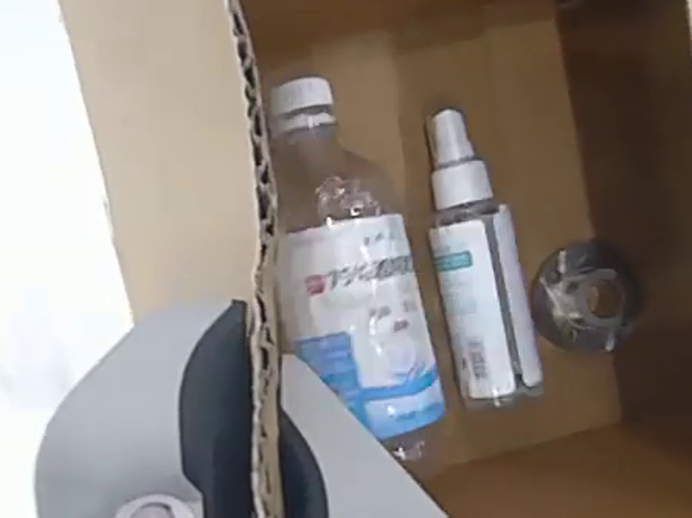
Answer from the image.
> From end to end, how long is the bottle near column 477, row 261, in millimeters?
roughly 141 millimeters
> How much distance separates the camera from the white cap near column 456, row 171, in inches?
roughly 13.6 inches
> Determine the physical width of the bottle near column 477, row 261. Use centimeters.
roughly 3.8 centimeters
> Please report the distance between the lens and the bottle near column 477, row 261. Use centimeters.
roughly 34.3 centimeters
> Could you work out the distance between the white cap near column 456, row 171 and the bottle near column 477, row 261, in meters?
roughly 0.044 meters
